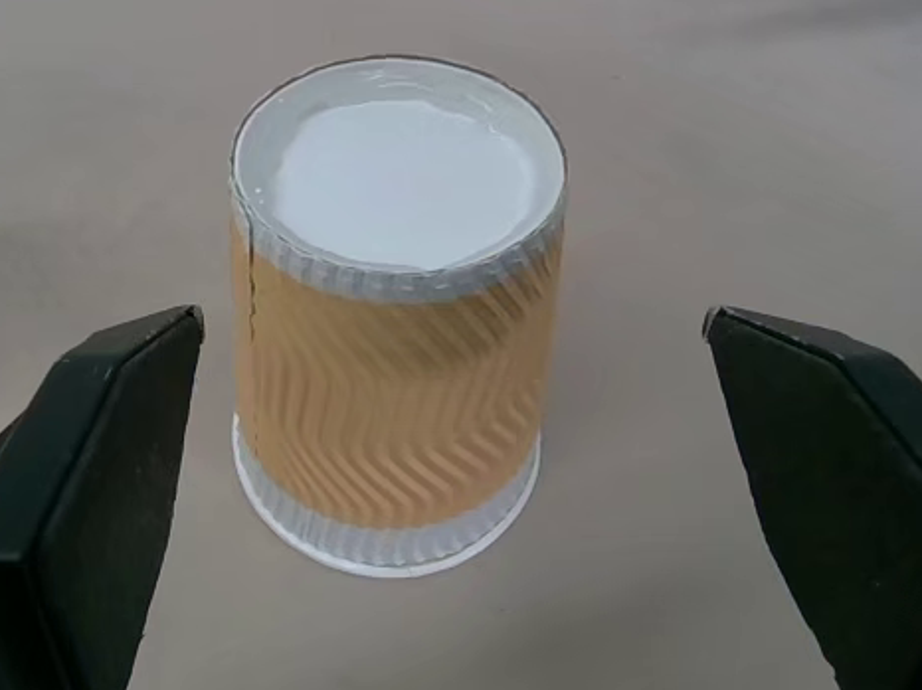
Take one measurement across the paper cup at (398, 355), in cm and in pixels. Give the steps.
True size ~ 10.1 cm
Opposite edges: (398, 58), (398, 576)
Size in the image = 576 - 58 = 518 px
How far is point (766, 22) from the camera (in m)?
0.297
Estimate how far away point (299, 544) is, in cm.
16.1
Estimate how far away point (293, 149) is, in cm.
12.2
